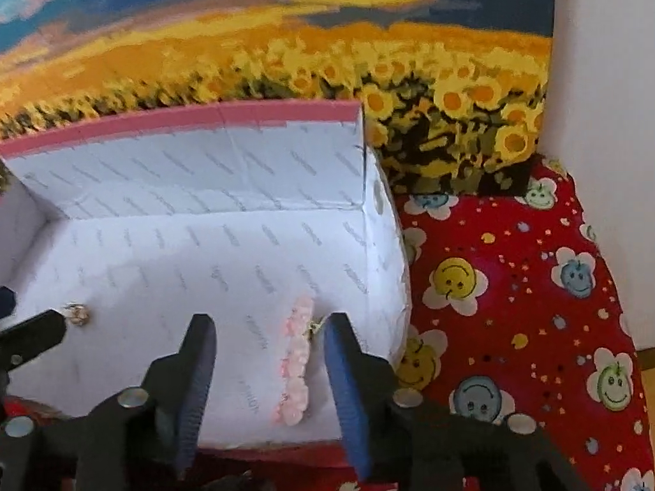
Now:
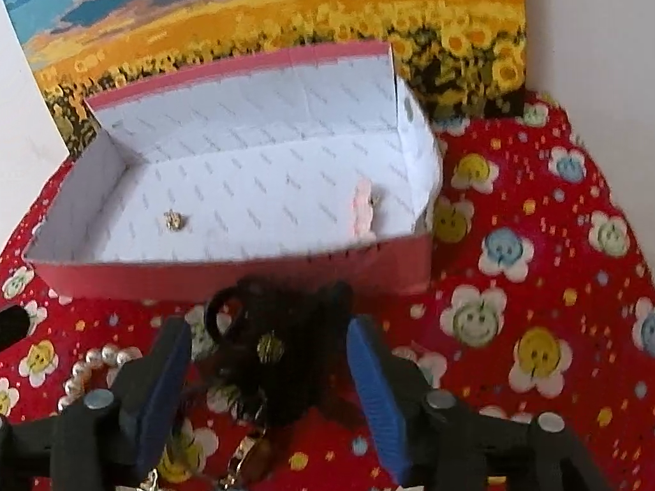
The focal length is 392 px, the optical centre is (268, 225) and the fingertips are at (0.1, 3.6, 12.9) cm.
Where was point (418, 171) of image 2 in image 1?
[380, 288]
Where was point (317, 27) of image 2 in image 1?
[268, 70]
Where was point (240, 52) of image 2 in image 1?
[168, 97]
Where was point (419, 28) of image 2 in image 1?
[405, 78]
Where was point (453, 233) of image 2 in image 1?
[415, 376]
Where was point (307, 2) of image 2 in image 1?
[254, 36]
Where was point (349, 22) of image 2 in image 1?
[311, 65]
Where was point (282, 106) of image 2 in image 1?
[216, 171]
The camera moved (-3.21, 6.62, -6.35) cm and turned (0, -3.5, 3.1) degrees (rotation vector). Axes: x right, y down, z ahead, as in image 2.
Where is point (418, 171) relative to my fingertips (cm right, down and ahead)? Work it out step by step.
Match in image 1: (380, 288)
Lens distortion: small
Without the rotation = (380, 288) rotated by (0, 3.5, -3.1) degrees = (410, 282)
Shift in y = 282 - 171 = 111 px
Pixels from centre = 282 - 225 = 57 px
Depth = (focal length * move down - pixels from centre * move ahead) / shift = (392 * 6.62 - 57 * (-6.35)) / 111 = (2595.04 - (-361.95)) / 111 = 2956.99 / 111 = 26.6 cm
Right of the camera: about 10.8 cm
Down from the camera: about -3.9 cm
From the fingertips = (right, down, depth) - fingertips = (10.8, -3.9, 26.6) - (0.1, 3.6, 12.9) = (10.7, -7.5, 13.7) cm
Would the fingertips close on that exact spot? no
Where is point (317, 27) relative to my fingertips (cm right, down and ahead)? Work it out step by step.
Match in image 1: (268, 70)
Lens distortion: too large to triangulate
Depth: about 28.8 cm
Right of the camera: about 4.1 cm
Down from the camera: about -16.1 cm
From the fingertips = (right, down, depth) - fingertips = (4.1, -16.1, 28.8) - (0.1, 3.6, 12.9) = (4.0, -19.7, 15.9) cm
Would the fingertips close on that exact spot? no
